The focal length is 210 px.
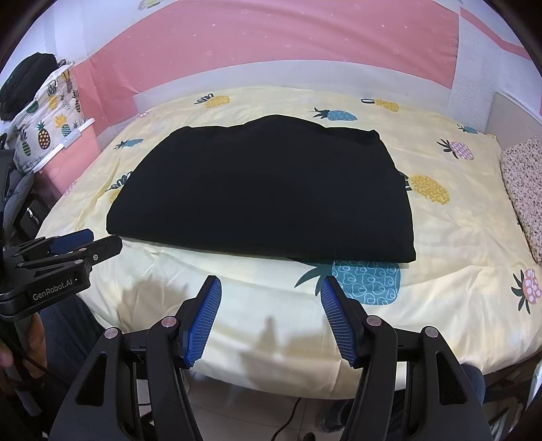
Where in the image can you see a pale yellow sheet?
(451, 234)

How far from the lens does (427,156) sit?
18.25 inches

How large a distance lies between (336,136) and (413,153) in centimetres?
29.8

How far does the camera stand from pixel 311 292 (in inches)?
10.19

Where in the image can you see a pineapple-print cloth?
(54, 102)

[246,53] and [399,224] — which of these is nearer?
[399,224]

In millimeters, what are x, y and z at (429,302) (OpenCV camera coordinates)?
(226, 104, 219)

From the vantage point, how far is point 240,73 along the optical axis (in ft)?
2.487

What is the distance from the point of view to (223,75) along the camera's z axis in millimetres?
768

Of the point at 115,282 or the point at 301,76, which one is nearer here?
the point at 115,282

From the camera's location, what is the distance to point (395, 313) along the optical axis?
223 mm

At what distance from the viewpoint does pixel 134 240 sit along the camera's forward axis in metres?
0.331

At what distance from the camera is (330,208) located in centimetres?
26.9

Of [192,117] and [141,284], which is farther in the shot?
[192,117]

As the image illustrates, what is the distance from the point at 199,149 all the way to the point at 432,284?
470 mm

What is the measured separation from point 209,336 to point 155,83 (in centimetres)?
121.3

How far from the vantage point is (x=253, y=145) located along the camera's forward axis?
1.165 ft

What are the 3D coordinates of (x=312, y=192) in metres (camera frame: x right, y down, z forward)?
(0.058, -0.050, 0.285)

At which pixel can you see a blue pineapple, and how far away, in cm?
(366, 278), 26.3 cm

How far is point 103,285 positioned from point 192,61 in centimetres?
100.6
